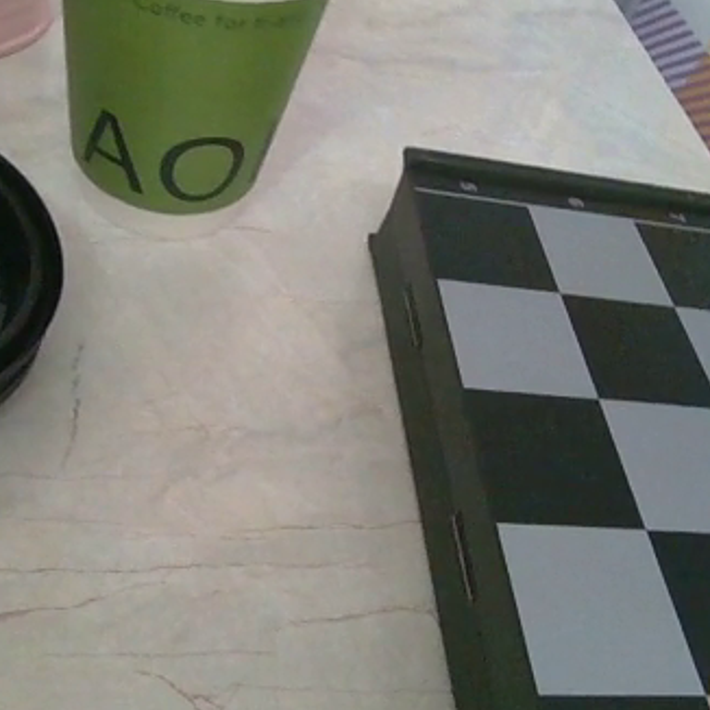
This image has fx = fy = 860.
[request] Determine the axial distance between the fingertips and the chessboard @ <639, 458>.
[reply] 12.1 cm
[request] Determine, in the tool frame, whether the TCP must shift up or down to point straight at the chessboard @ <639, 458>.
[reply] Down
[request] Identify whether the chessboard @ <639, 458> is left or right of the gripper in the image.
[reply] Right
